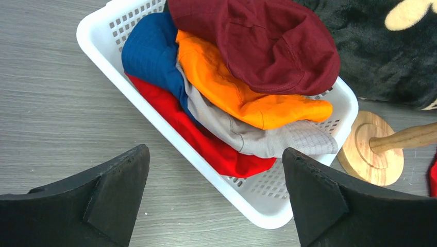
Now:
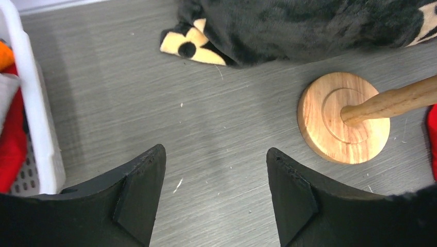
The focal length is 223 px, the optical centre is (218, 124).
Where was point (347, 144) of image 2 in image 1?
[370, 167]
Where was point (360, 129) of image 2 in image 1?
[382, 158]
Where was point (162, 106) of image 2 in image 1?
hidden
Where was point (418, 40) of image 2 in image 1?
[433, 106]
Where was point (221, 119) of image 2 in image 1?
hidden
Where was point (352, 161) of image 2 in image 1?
[372, 181]
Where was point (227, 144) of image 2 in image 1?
hidden
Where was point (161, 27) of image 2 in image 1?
hidden
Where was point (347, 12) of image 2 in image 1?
[398, 61]
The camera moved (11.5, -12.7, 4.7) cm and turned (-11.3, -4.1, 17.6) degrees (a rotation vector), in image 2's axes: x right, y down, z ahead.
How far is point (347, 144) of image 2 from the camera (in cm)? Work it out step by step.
Match in image 1: (370, 167)
Lens distortion: small
With the camera's turn undone = (370, 167) rotated by (11.3, 4.1, -17.6) degrees = (394, 71)
Disparity in y = 71 - 144 = -73 px
Pixels from centre = 71 - 124 = -53 px
Depth = (focal length × move down - pixels from centre × move ahead) / disparity = (223 × (-12.7) - (-53) × 4.7) / (-73) = (-2832.1 - (-249.1)) / (-73) = -2583 / (-73) = 35.4 cm
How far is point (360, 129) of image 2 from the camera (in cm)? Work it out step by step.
Match in image 1: (382, 158)
Lens distortion: small
With the camera's turn undone = (382, 158) rotated by (11.3, 4.1, -17.6) degrees = (406, 58)
Disparity in y = 58 - 129 = -71 px
Pixels from centre = 58 - 124 = -66 px
Depth = (focal length × move down - pixels from centre × move ahead) / disparity = (223 × (-12.7) - (-66) × 4.7) / (-71) = (-2832.1 - (-310.2)) / (-71) = -2521.9 / (-71) = 35.5 cm
